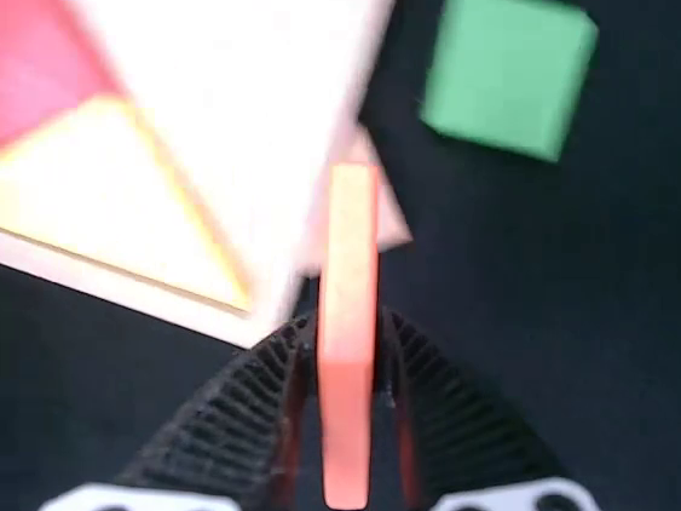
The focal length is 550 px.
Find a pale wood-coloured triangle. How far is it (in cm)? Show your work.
Location: (90, 190)
Endpoints: (112, 266), (154, 140)
Apparent size = sqrt((154 - 112)^2 + (266 - 140)^2) = 133 px
True size ≈ 4.2 cm
Depth = focal length * true size / apparent size = 550 * 4.2 / 133 = 17.4 cm
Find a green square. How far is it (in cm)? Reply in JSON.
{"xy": [514, 50], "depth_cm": 14.4}
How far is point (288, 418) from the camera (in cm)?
9.5
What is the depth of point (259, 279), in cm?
17.1
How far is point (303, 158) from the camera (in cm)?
15.9
